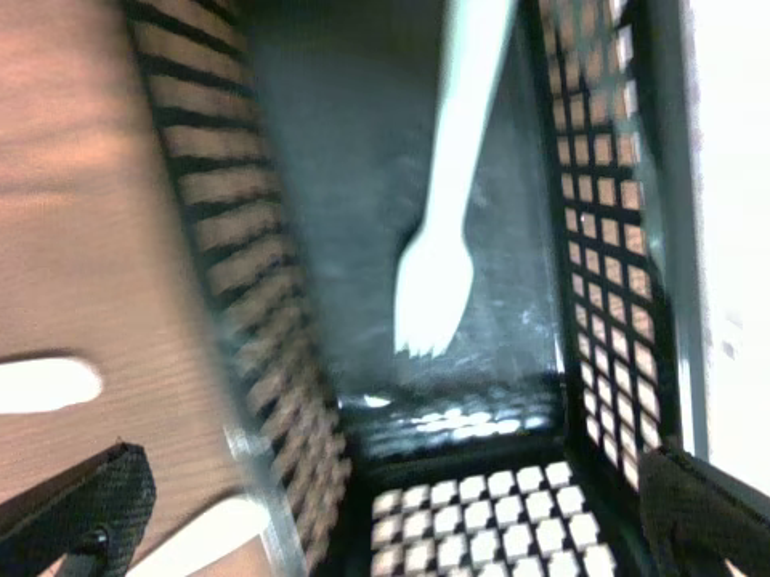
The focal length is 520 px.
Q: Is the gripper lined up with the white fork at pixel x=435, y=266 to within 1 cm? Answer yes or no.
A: No.
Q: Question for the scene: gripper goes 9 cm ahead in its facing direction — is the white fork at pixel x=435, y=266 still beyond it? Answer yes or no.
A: Yes.
